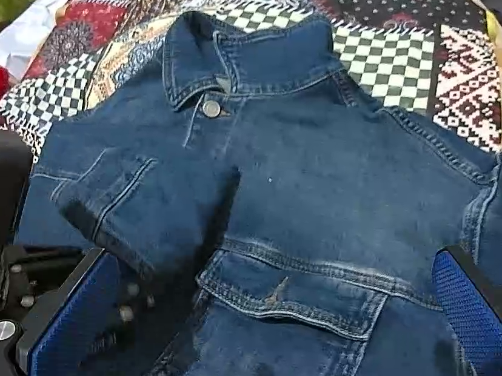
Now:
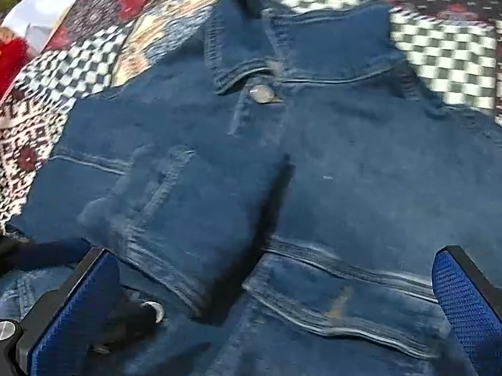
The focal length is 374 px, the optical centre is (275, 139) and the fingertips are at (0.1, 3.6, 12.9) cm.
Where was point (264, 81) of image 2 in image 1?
[213, 97]
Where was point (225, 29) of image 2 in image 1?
[179, 52]
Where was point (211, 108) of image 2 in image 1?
[169, 125]
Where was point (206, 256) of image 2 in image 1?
[158, 252]
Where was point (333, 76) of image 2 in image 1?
[276, 89]
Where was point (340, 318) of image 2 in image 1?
[276, 303]
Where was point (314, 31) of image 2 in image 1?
[260, 49]
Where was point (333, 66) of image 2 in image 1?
[277, 80]
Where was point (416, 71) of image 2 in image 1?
[356, 79]
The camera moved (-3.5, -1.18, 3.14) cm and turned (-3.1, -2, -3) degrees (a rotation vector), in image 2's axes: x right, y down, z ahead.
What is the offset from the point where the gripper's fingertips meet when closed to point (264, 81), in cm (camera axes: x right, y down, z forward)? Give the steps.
In image 1: (213, 97)
Lens distortion: small
Without the rotation = (213, 97) rotated by (3.1, 2, 3) degrees = (229, 74)
Shift in x = 229 - 264 = -35 px
Pixels from centre = 229 - 275 = -46 px
Depth = (focal length * move right - pixels from centre * move ahead) / shift = (374 * (-3.5) - (-46) * 3.14) / (-35) = (-1309 - (-144.44)) / (-35) = -1164.56 / (-35) = 33.3 cm
Right of the camera = (x - centre x) * depth / focal length = (264 - 275) * 33.3 / 374 = -1.0 cm
Down from the camera = (y - centre y) * depth / focal length = (81 - 139) * 33.3 / 374 = -5.2 cm
From the fingertips = (right, down, depth) - fingertips = (-1.0, -5.2, 33.3) - (0.1, 3.6, 12.9) = (-1.1, -8.8, 20.4) cm
Between the fingers? no
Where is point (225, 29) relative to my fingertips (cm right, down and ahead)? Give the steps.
In image 1: (179, 52)
Lens distortion: too large to triangulate
Depth by eye: about 34.4 cm
Right of the camera: about -4.7 cm
Down from the camera: about -10.5 cm
From the fingertips = (right, down, depth) - fingertips = (-4.7, -10.5, 34.4) - (0.1, 3.6, 12.9) = (-4.8, -14.1, 21.5) cm
Between the fingers? no
